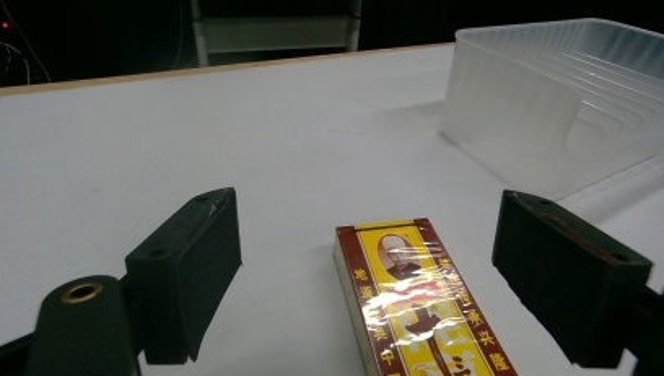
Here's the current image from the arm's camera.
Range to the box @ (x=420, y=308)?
roughly 16.8cm

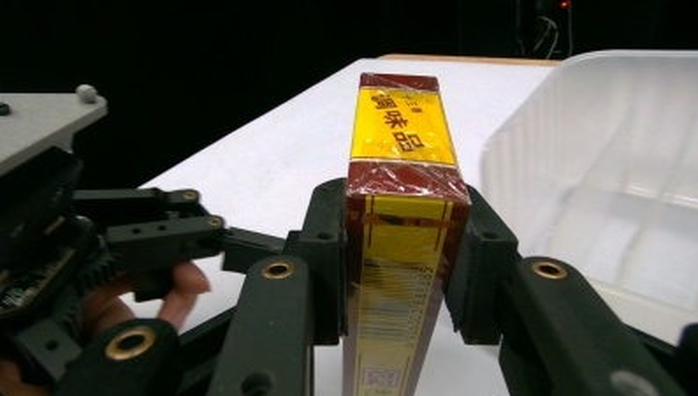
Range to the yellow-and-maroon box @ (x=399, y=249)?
roughly 8.3cm

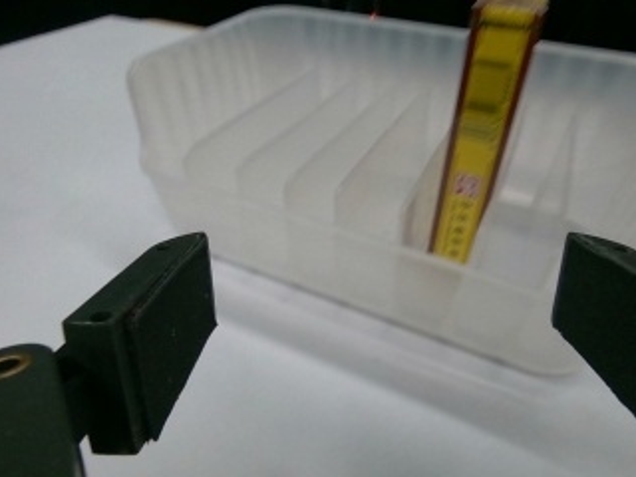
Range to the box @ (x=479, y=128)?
roughly 16.4cm

